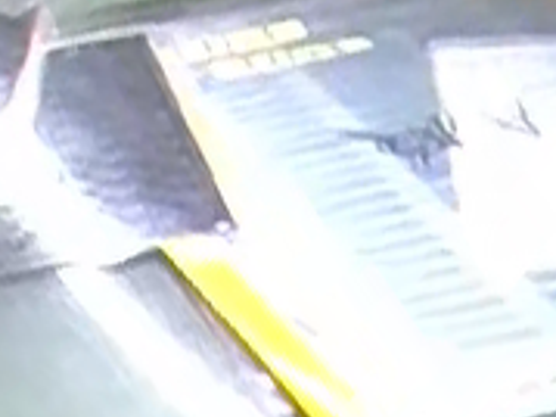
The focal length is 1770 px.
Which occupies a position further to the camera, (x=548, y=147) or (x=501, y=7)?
(x=501, y=7)

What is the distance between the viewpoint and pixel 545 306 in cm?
90.4

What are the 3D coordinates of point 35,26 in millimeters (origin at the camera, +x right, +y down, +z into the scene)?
(-178, -133, 1321)

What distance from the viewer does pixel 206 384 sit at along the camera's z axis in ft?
2.771

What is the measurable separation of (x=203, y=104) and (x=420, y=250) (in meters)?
0.247

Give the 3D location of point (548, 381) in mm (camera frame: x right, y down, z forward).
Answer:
(130, 83, 846)

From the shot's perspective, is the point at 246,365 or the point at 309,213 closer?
the point at 246,365

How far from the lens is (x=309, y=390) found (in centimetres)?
84.1

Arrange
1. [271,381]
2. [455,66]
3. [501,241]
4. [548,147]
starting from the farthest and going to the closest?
[455,66] > [548,147] > [501,241] > [271,381]

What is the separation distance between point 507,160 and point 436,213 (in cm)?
9.1

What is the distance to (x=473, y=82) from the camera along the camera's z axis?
1.172 metres

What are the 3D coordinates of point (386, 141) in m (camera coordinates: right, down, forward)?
(0.066, -0.041, 1.085)

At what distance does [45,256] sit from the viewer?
988 millimetres

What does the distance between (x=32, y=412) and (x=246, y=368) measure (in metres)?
0.106

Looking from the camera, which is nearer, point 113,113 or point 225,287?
point 225,287

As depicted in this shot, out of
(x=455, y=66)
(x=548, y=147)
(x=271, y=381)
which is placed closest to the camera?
(x=271, y=381)

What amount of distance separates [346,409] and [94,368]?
12.6 centimetres

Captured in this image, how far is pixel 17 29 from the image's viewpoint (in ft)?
4.287

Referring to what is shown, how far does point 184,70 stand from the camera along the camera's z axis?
3.908ft

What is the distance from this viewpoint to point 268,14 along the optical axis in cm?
127.9

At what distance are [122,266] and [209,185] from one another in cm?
9.6

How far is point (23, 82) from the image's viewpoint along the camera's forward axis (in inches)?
46.96

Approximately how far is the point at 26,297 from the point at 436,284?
220mm
